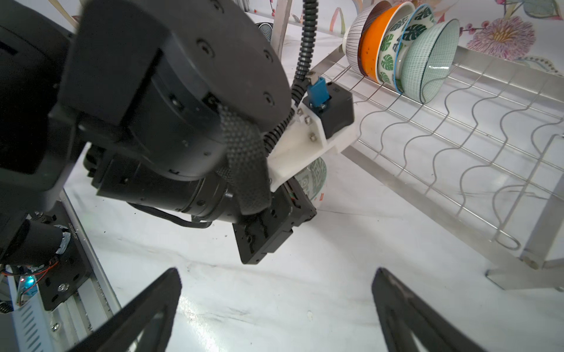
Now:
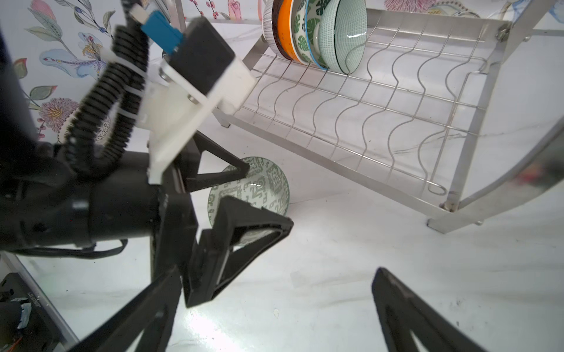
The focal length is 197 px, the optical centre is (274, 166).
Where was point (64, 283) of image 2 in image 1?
[102, 225]
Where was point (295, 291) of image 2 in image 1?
[332, 300]
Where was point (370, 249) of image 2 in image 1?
[419, 282]
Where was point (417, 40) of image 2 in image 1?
[502, 89]
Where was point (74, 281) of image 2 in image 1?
[112, 226]
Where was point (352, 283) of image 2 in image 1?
hidden
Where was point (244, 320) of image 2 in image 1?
[276, 313]
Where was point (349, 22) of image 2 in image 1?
[436, 54]
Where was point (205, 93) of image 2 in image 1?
moved
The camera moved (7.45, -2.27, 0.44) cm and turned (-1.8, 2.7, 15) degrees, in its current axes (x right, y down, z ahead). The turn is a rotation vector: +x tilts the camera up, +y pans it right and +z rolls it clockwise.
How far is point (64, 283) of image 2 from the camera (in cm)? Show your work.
Match in image 1: (102, 225)
Lens distortion: small, but non-square pixels can throw off triangulation
Estimated depth ≈ 35.0 cm
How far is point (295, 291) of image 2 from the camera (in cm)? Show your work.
Match in image 1: (332, 300)
Lens distortion: small, but non-square pixels can throw off triangulation
Estimated depth ≈ 25.9 cm
